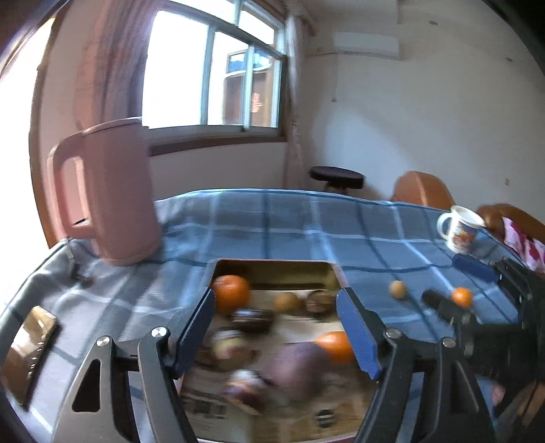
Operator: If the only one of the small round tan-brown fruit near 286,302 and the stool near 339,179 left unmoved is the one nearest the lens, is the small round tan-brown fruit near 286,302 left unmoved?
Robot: yes
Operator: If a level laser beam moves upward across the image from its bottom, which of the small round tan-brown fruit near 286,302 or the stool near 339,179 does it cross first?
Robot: the small round tan-brown fruit
